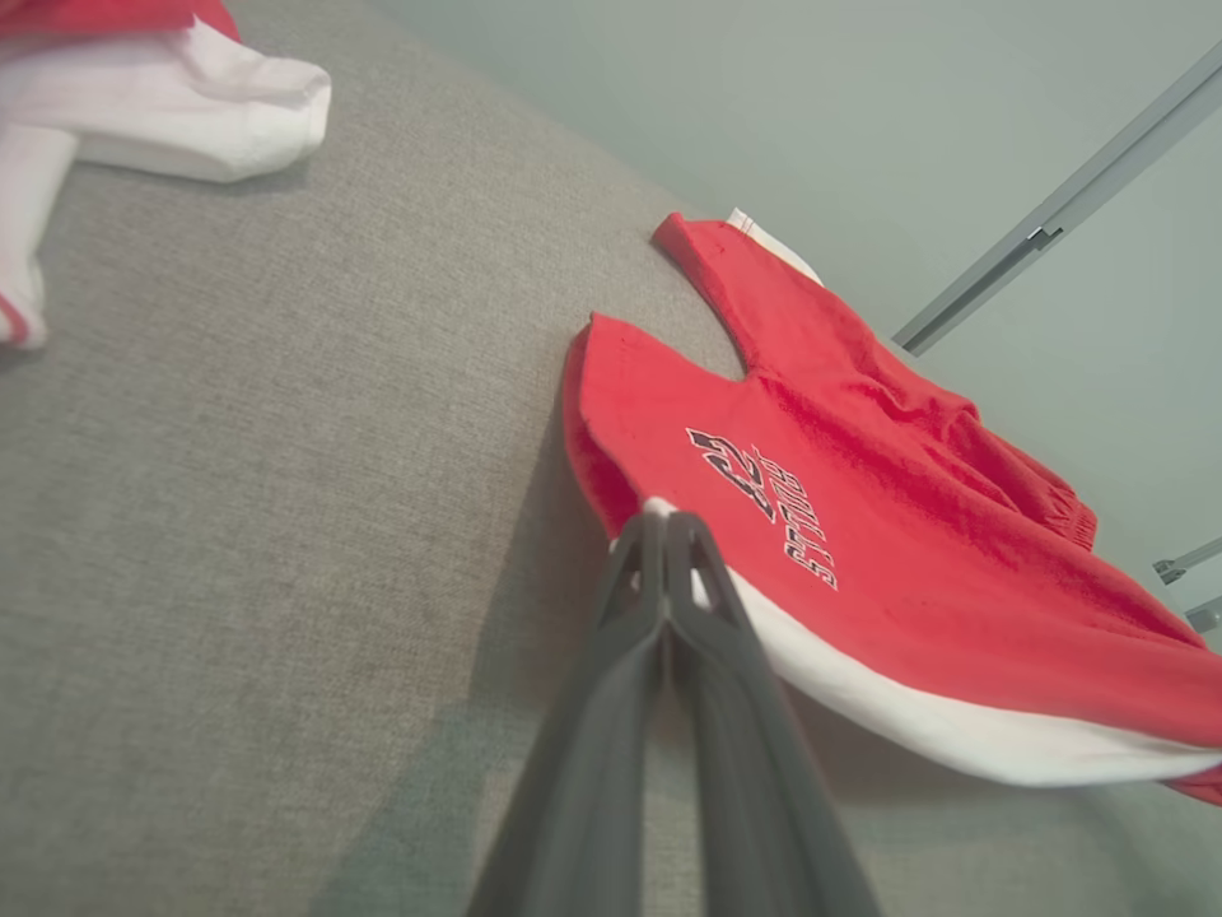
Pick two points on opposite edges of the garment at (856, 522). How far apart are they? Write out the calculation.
Actual span ≈ 25.2 cm
Edge pixels: (608, 317), (1167, 780)
Span in pixels = √((1167 - 608)² + (780 - 317)²) = 726 px
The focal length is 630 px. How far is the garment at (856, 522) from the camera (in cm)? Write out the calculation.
Distance = focal length · actual span / span in pixels = 630 · 25.2 / 726 = 21.9 cm
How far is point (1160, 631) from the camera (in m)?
0.260
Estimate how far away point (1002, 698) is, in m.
0.189
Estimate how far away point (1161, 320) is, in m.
0.856
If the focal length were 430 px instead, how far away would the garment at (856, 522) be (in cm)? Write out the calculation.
Distance = focal length · actual span / span in pixels = 430 · 25.2 / 726 = 14.9 cm
